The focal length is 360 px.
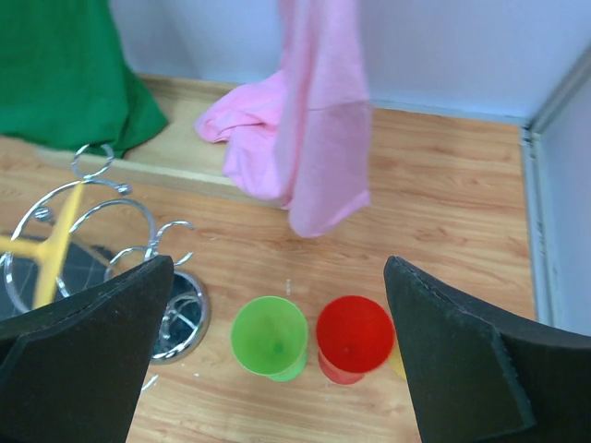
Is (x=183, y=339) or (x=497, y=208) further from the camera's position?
(x=497, y=208)

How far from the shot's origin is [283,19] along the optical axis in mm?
605

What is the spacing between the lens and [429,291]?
0.345 ft

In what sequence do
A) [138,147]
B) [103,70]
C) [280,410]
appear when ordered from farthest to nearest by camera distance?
[138,147]
[103,70]
[280,410]

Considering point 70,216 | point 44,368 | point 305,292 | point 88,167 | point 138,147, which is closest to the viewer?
point 44,368

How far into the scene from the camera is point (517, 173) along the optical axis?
654 millimetres

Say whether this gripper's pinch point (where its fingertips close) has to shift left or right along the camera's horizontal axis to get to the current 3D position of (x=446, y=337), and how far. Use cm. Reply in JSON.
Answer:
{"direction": "right", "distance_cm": 4.6}

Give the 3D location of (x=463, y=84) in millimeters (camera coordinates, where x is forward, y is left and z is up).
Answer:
(690, -330, 261)

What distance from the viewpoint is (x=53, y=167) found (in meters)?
0.714

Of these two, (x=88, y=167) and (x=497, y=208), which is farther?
(x=88, y=167)

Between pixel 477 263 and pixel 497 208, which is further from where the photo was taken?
pixel 497 208

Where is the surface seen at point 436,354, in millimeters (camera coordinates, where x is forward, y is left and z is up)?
(99, -40, -38)

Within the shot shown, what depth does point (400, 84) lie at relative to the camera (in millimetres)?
723

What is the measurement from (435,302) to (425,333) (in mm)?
14

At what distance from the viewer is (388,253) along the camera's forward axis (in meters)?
0.594

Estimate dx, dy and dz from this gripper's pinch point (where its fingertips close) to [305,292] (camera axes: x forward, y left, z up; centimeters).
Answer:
(42.1, -2.6, -9.6)

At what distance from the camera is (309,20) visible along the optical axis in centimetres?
32.1

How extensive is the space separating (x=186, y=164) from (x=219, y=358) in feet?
1.197

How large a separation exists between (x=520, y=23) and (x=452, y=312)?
675 mm

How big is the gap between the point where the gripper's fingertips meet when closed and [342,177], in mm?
233

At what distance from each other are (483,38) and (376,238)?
1.268ft

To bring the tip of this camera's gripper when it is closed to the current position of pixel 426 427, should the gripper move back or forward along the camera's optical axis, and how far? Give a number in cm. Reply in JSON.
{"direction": "back", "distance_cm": 4.2}

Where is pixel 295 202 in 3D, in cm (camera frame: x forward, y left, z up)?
(40.8, -0.3, 1.9)

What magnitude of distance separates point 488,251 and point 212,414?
49.2 cm

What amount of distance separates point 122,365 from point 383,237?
540 mm

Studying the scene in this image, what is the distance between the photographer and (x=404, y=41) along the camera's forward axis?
25.23 inches

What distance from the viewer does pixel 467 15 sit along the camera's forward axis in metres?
0.579
